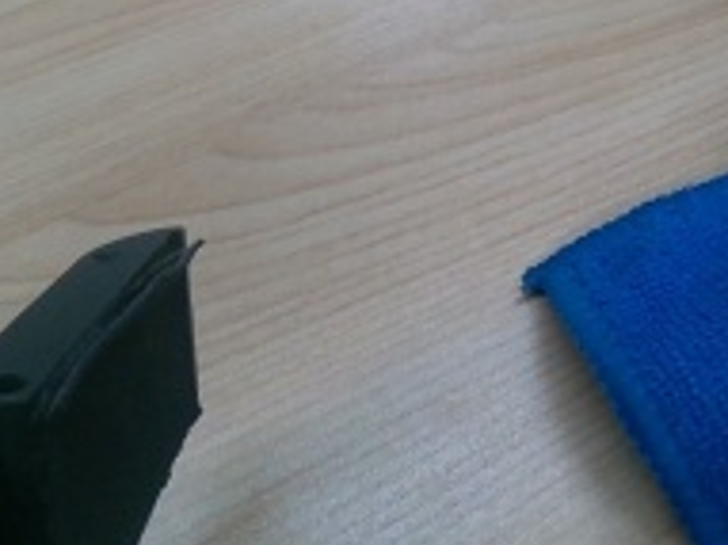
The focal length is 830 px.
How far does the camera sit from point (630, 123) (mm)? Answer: about 167 mm
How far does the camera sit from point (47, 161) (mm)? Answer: about 162 mm
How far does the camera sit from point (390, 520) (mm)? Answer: about 129 mm
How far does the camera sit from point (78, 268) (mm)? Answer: about 91 mm
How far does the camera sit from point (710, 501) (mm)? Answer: about 112 mm
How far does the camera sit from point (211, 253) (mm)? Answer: about 152 mm
